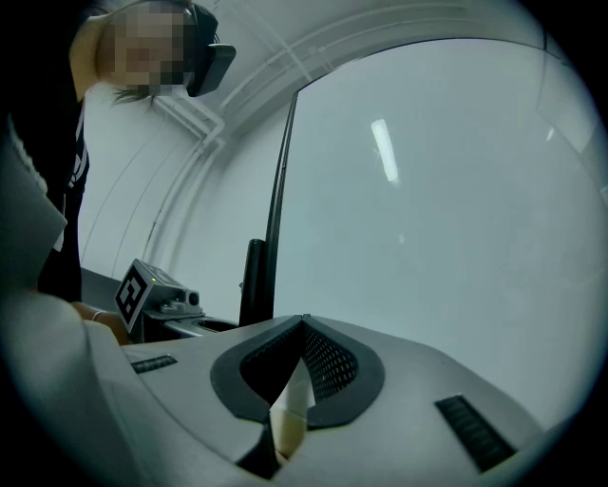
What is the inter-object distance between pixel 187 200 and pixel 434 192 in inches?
66.37

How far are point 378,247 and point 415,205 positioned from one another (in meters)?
0.05

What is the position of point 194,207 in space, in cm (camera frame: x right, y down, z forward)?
(-108.8, -31.6, 123.0)

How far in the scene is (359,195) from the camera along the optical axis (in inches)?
5.37

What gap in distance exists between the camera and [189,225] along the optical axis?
1.17 metres

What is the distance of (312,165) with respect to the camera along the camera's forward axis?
186 mm

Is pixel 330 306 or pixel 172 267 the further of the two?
pixel 172 267

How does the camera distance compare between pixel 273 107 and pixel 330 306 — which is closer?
pixel 330 306

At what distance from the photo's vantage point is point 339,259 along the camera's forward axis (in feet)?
0.41

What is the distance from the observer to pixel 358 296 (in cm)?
10.8

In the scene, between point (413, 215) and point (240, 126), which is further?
point (240, 126)

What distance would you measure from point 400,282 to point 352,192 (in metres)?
0.10

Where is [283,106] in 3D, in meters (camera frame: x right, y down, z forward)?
(-0.246, -1.663, 1.418)

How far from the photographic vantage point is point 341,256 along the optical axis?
0.409 ft

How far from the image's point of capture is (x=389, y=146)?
0.14 m

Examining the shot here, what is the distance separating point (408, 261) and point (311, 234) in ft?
0.30

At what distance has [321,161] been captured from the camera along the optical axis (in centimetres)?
18.1

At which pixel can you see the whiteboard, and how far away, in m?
(427, 190), 0.101 m
